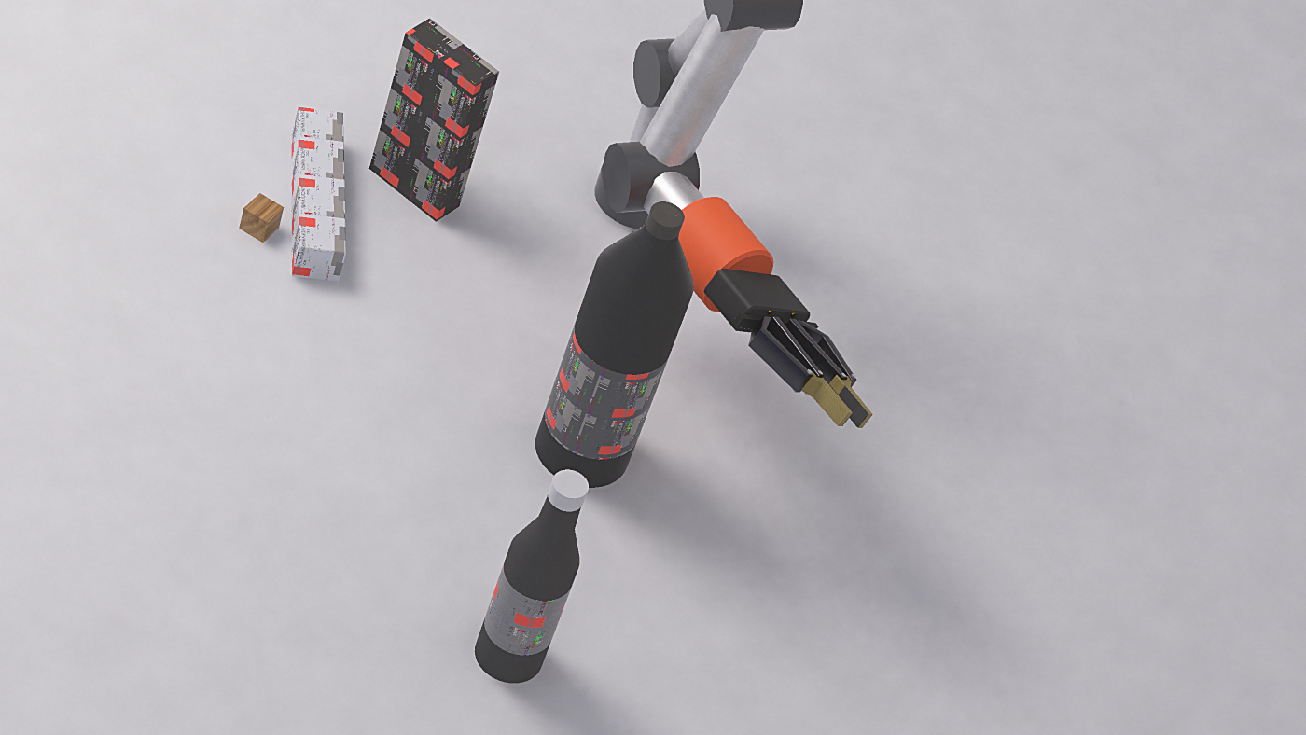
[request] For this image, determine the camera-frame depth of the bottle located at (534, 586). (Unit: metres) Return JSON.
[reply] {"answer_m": 2.77}
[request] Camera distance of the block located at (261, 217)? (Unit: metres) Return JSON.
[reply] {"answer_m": 3.12}
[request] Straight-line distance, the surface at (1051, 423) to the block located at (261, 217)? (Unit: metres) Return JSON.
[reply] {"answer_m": 0.78}
